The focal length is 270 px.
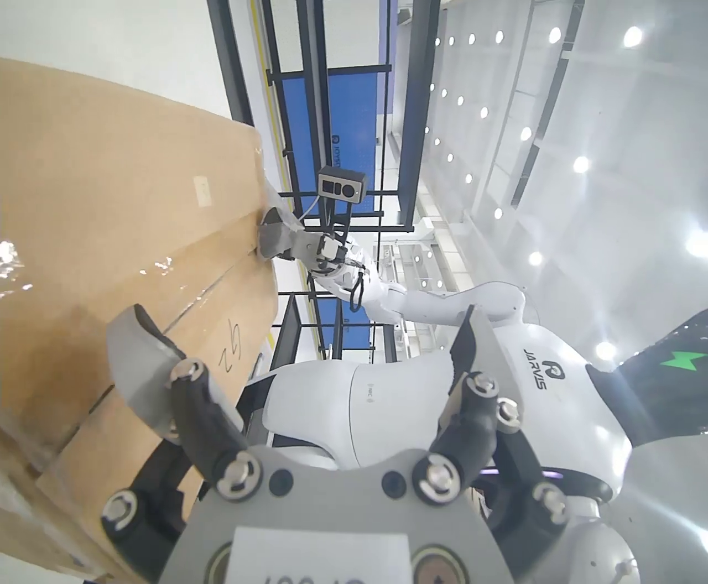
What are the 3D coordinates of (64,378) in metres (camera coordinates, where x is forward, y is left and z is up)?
(0.091, 0.101, -0.030)

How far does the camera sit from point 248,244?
0.904 feet

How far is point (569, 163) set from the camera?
3.675 metres

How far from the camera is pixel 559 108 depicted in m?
3.638

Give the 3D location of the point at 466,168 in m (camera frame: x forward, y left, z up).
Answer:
(5.093, -2.516, 2.509)

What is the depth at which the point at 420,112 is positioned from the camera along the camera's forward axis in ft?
2.702

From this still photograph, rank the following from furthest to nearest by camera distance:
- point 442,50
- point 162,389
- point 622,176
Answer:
point 442,50 → point 622,176 → point 162,389

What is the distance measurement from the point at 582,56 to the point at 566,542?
554.5 centimetres

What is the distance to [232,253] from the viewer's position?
0.782ft

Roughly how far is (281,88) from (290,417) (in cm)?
304.8

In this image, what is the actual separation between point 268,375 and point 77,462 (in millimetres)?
623

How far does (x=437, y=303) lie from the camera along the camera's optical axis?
0.640m

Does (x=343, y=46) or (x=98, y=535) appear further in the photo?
(x=343, y=46)

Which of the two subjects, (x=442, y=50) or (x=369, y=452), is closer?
(x=369, y=452)

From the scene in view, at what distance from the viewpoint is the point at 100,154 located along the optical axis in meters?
0.102

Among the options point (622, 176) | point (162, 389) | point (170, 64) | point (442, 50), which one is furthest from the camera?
point (442, 50)

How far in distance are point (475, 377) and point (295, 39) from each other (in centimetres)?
318.7

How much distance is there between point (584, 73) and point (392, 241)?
371.5cm

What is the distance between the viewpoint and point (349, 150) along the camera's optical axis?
2.803 m

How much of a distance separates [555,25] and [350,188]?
5570 mm

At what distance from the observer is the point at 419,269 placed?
5.303m

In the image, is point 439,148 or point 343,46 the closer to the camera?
point 343,46

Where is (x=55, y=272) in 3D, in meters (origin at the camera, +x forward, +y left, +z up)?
(0.086, 0.099, 0.008)
